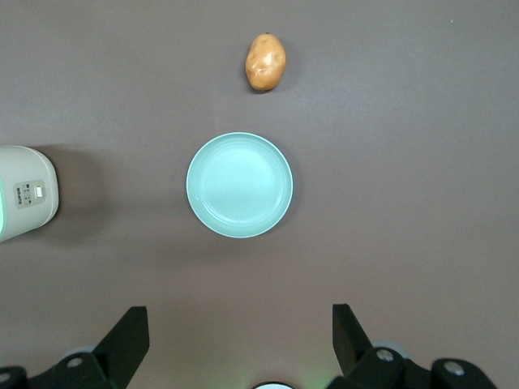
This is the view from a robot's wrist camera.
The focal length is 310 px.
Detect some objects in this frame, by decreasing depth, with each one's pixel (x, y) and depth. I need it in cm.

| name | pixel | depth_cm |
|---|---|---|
| light blue plate | [239, 185] | 59.2 |
| brown potato | [266, 59] | 51.3 |

